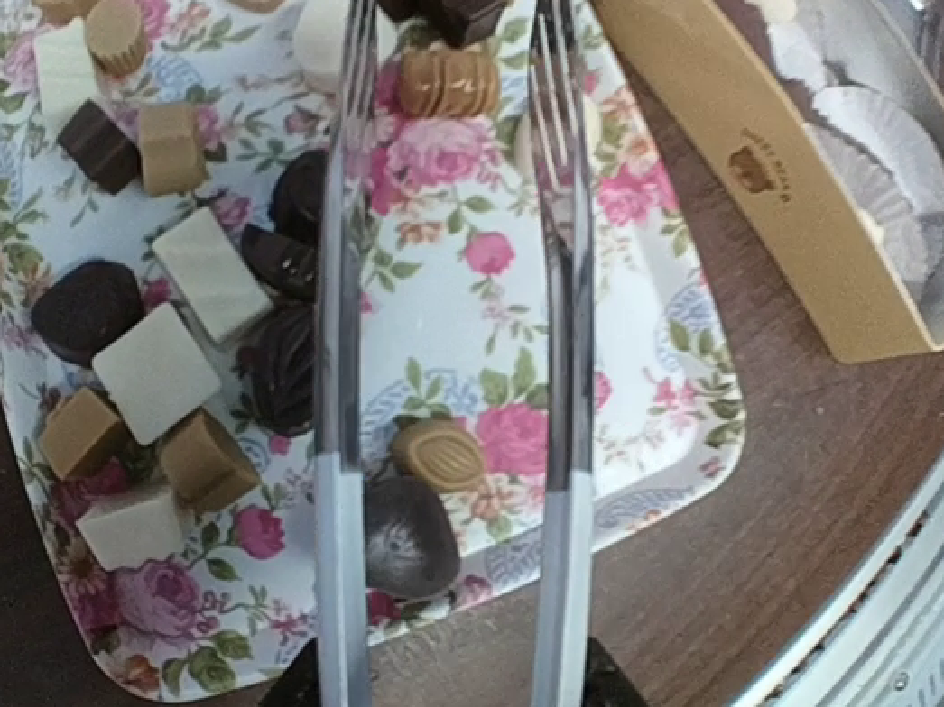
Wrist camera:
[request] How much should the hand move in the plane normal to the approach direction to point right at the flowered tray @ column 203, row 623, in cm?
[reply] left: 7.1 cm and down: 4.7 cm
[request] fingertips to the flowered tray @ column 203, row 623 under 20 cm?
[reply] yes
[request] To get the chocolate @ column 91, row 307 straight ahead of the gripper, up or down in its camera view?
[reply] up
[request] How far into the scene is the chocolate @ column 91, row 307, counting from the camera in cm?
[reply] 14.2 cm
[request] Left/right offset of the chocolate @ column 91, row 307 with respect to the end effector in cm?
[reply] left: 9.5 cm
